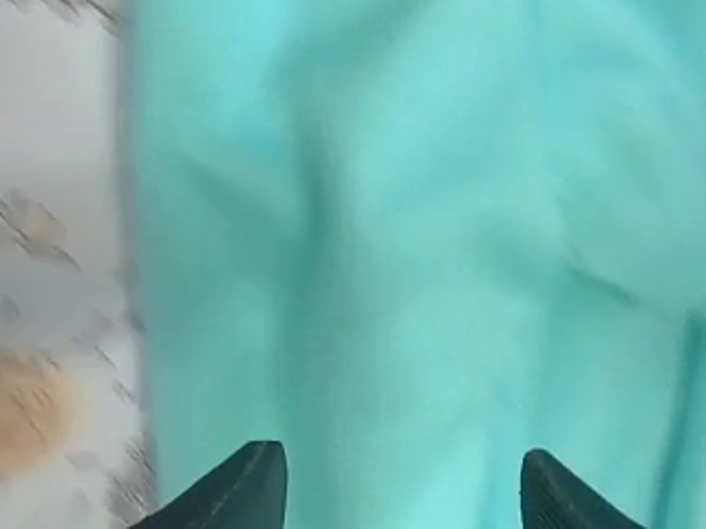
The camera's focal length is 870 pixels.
Seen from the camera, the spot at pixel column 199, row 287 lies at a depth of 19.2 cm.
Of the spot at pixel column 243, row 289 and the spot at pixel column 548, row 358, the more distant from the viewpoint is the spot at pixel column 548, row 358.
In this image, the depth of the spot at pixel column 554, row 139 is roughly 21.0 cm.
The distance between the lens and the spot at pixel column 321, row 247 is 19.4 cm.
Of the spot at pixel column 351, row 122 and the spot at pixel column 700, row 402, the camera is farther from the spot at pixel column 700, row 402.
